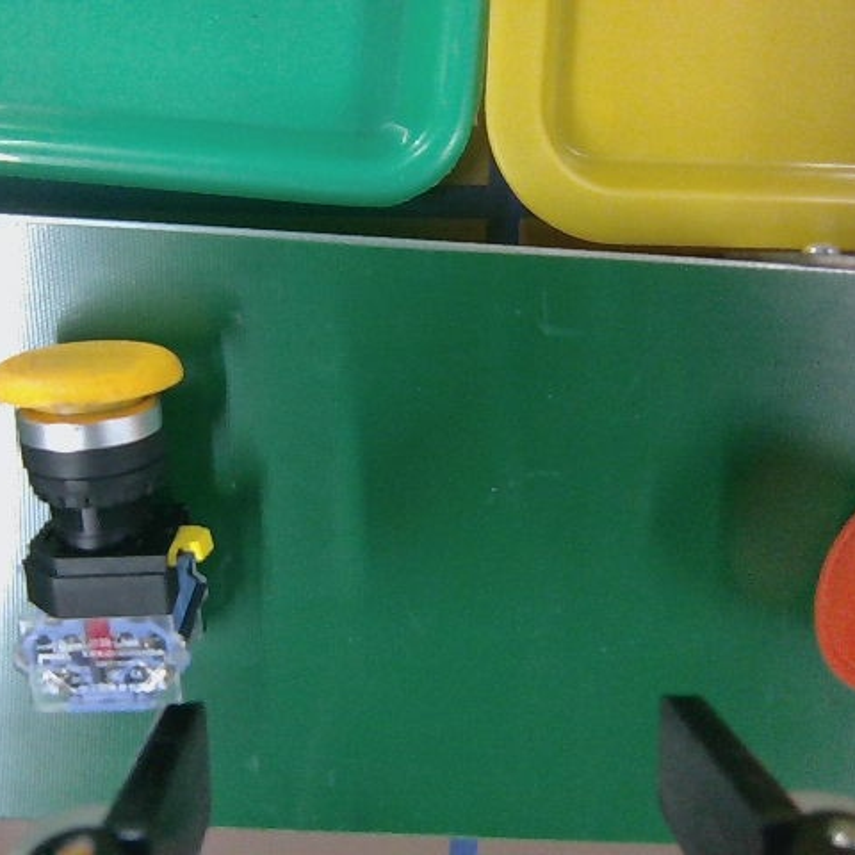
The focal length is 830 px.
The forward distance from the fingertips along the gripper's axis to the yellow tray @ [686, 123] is 9.7 centimeters.
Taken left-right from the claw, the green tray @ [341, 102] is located 2.0 centimeters to the left.
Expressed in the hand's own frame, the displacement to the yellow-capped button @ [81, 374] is 6.7 centimeters to the left, 6.7 centimeters up and 0.6 centimeters forward.
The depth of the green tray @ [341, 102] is 23.8 centimeters.
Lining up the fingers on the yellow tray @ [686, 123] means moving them 8.1 centimeters to the right and 13.6 centimeters up.
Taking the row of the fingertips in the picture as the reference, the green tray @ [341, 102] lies above it.
